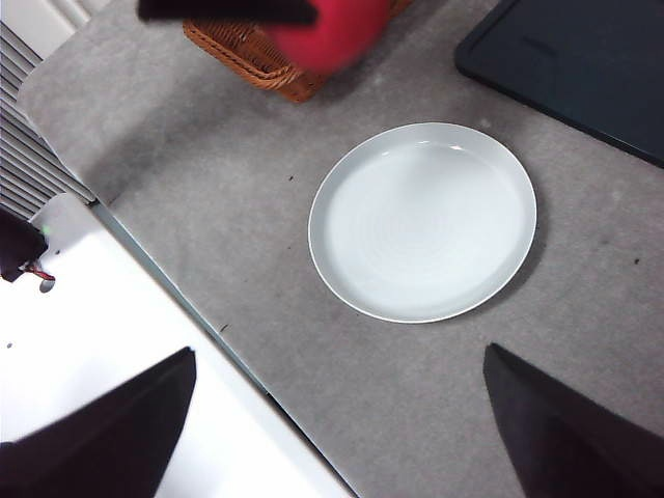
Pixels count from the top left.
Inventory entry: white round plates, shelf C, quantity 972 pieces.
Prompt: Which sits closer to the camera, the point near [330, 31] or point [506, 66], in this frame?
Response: point near [330, 31]

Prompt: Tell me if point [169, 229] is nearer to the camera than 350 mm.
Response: no

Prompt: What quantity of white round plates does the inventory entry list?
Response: The entry lists 972 pieces.

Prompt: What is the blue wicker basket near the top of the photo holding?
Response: The basket is brown, not blue.

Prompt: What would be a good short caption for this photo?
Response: An empty white plate sits on a grey counter as a blurry red object passes near a wicker basket.

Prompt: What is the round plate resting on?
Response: The plate is resting on a grey, stone-like surface.

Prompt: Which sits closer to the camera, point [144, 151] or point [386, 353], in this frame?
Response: point [386, 353]

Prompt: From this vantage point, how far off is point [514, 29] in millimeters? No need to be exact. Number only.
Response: 453

